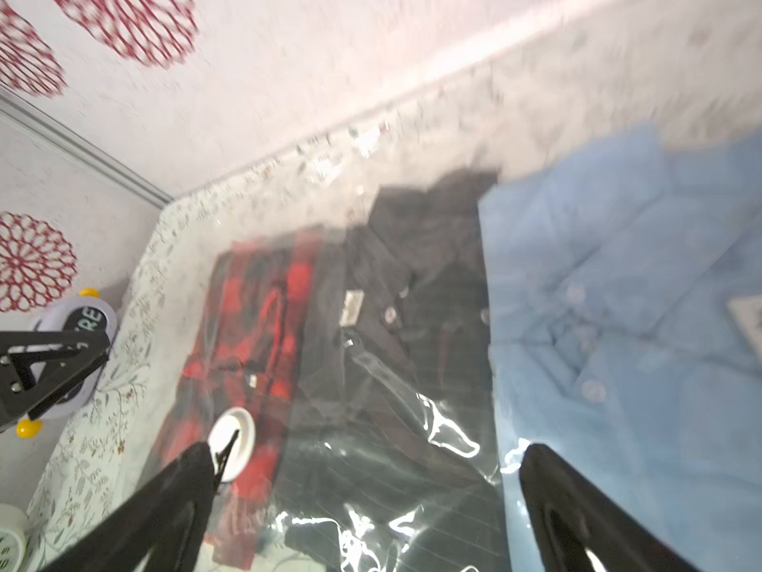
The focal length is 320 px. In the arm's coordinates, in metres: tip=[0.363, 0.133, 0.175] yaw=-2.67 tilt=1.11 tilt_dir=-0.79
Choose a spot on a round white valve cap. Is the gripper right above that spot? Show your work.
Round white valve cap: at (235, 419)
Going straight down, the gripper lands at: (498, 483)
Gap right in the picture ≈ -0.271 m
Gap up in the picture ≈ 0.059 m
Picture right, in the arm's axes = (cos(yaw), sin(yaw)) = (cos(-2.67), sin(-2.67)) = (-0.891, -0.454)
Picture up, in the arm's axes = (-sin(yaw), cos(yaw)) = (0.454, -0.891)
Move = gap right · picture right + gap up · picture up = -0.271 · (-0.891, -0.454) + 0.059 · (0.454, -0.891) = (0.268, 0.070) m
New position = tip + move = (0.363, 0.133) + (0.268, 0.070) = (0.631, 0.203) m
Distance to move = √(0.268² + 0.070²) = 0.277 m
Lined up (within 0.02 m)? 0.277 ≥ 0.02, so no
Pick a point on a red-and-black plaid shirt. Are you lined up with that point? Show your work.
Red-and-black plaid shirt: at (244, 359)
Going straight down, the gripper lands at: (498, 483)
Gap right in the picture ≈ -0.279 m
Gap up in the picture ≈ 0.125 m
Picture right, in the arm's axes = (cos(yaw), sin(yaw)) = (cos(-2.67), sin(-2.67)) = (-0.891, -0.454)
Picture up, in the arm's axes = (-sin(yaw), cos(yaw)) = (0.454, -0.891)
Move = gap right · picture right + gap up · picture up = -0.279 · (-0.891, -0.454) + 0.125 · (0.454, -0.891) = (0.305, 0.015) m
New position = tip + move = (0.363, 0.133) + (0.305, 0.015) = (0.668, 0.148) m
Distance to move = √(0.305² + 0.015²) = 0.305 m
Lined up (within 0.02 m)? 0.305 ≥ 0.02, so no
